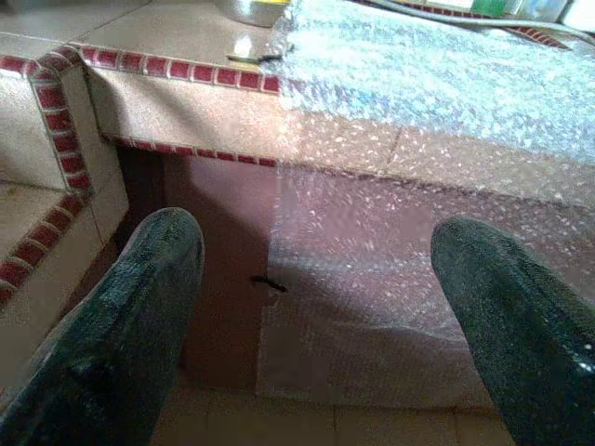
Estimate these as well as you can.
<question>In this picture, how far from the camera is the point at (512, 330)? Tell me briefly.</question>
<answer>7.0 centimeters or so.</answer>
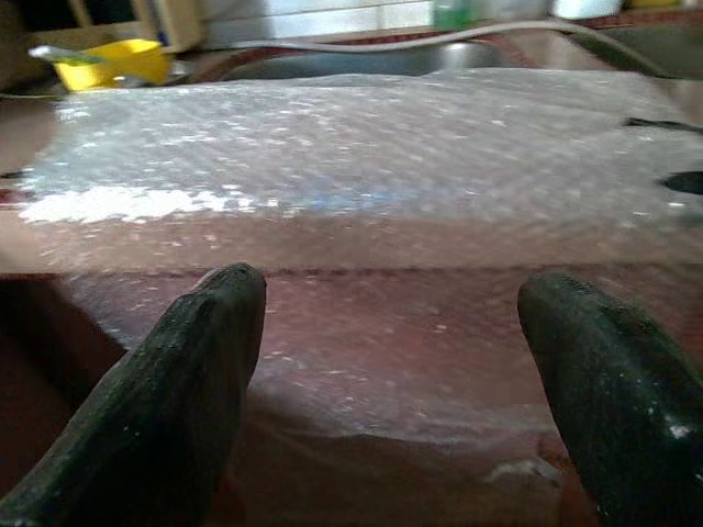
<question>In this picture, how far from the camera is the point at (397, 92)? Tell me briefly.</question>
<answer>33.0 centimeters or so.</answer>
